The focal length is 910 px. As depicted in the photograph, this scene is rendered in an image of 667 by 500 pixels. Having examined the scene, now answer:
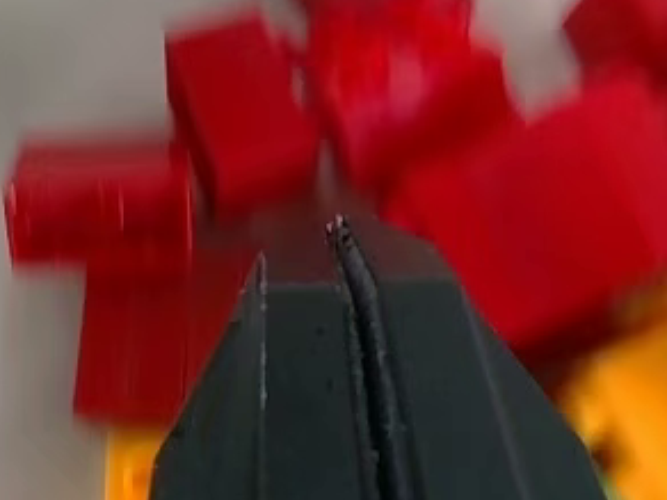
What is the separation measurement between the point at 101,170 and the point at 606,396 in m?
0.08

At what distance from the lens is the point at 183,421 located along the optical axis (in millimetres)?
73

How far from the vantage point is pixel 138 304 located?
0.14 metres

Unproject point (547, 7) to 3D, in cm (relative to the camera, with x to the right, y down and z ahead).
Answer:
(4.5, -5.1, 18.7)

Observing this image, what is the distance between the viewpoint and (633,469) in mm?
130

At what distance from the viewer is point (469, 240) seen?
12.8cm

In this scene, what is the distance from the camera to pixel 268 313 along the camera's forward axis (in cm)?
7.0

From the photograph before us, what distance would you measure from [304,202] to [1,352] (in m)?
0.06

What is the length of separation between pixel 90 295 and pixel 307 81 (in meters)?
0.05

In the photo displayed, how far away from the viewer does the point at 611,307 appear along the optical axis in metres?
0.14

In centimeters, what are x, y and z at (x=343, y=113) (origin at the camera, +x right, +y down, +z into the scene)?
(0.2, -2.2, 14.5)

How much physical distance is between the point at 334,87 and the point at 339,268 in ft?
0.24

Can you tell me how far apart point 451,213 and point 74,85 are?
0.276 ft

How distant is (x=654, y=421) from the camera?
0.432 ft

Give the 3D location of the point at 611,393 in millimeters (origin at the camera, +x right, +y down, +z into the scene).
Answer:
(39, 20, 131)

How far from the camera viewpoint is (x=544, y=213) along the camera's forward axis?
13.0cm

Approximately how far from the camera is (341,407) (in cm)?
6.5
